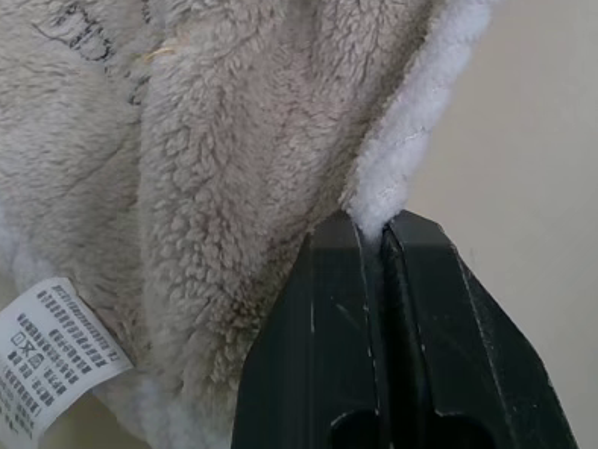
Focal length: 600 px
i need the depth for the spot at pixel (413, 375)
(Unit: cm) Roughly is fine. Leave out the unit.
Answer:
6
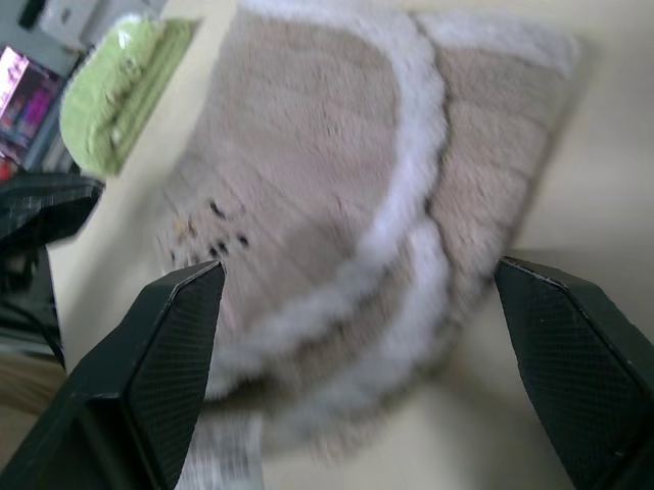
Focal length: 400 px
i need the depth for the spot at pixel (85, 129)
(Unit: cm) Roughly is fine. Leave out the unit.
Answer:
37
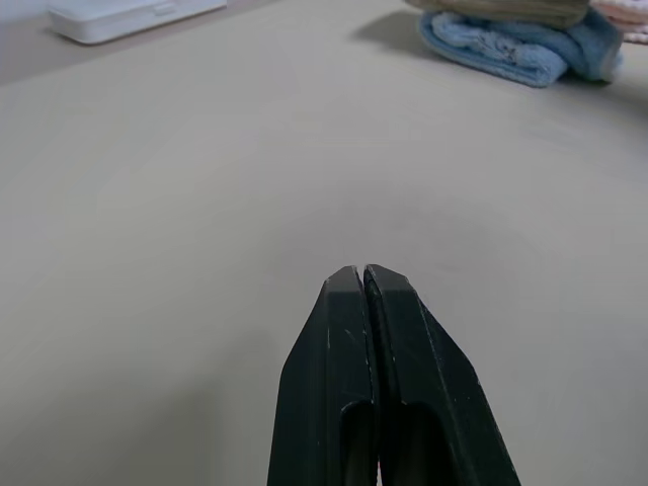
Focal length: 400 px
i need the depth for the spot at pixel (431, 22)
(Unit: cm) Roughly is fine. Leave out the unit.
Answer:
37
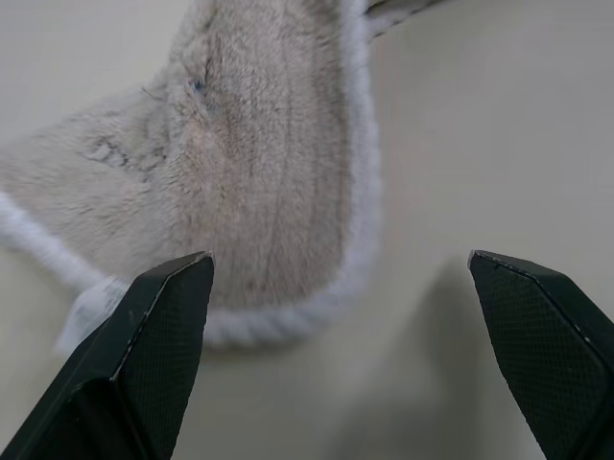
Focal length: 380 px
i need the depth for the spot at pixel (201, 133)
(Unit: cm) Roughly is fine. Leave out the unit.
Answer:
12
